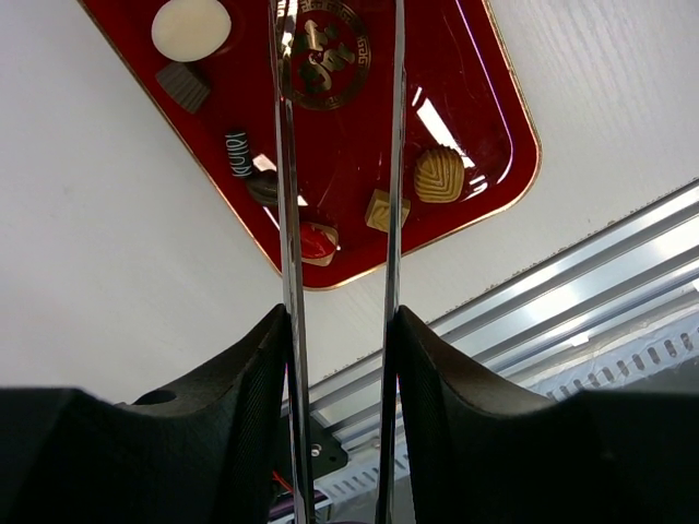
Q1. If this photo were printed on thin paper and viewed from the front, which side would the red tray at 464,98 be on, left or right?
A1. right

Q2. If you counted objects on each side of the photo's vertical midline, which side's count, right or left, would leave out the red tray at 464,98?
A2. left

